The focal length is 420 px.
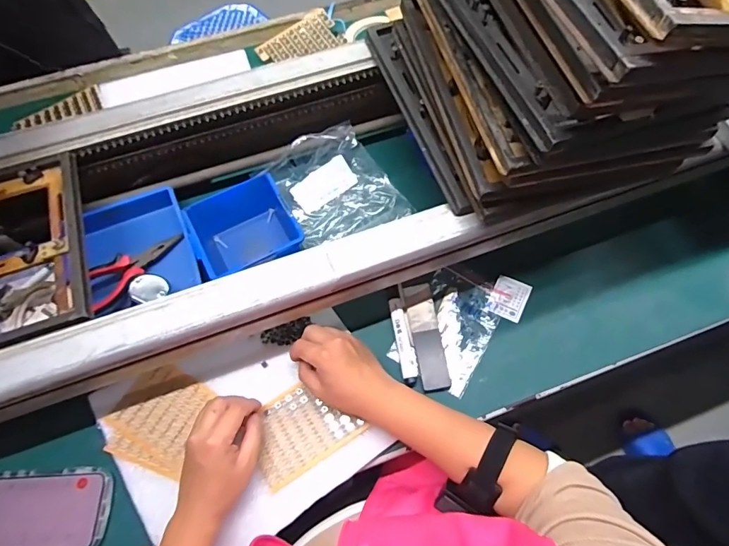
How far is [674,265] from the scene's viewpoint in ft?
1.80

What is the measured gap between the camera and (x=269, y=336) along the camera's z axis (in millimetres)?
512

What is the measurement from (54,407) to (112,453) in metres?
0.12

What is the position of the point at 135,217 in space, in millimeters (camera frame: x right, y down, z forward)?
(-316, -76, 607)

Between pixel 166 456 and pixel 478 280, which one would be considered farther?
pixel 478 280

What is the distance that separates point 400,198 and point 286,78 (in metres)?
0.22

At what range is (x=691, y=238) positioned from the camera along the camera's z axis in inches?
21.98

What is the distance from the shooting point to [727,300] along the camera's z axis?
1.705 ft

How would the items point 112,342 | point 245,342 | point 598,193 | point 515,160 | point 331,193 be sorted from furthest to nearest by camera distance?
1. point 331,193
2. point 245,342
3. point 598,193
4. point 112,342
5. point 515,160

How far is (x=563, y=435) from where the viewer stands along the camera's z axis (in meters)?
1.05

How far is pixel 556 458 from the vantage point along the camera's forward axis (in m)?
0.39

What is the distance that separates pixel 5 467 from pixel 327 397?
14.69 inches

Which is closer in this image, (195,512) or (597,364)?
(195,512)

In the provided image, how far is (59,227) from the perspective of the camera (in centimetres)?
48.6

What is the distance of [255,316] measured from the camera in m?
0.43

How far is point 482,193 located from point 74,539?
21.12 inches

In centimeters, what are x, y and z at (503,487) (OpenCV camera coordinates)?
(13.0, 20.0, 37.9)

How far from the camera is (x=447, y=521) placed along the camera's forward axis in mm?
325

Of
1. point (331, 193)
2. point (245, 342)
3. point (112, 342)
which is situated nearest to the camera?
point (112, 342)

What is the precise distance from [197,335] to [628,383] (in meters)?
1.04

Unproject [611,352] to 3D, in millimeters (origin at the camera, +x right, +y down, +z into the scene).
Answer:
(299, 97, 494)

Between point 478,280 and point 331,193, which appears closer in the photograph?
point 478,280

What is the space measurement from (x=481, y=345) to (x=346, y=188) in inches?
11.45
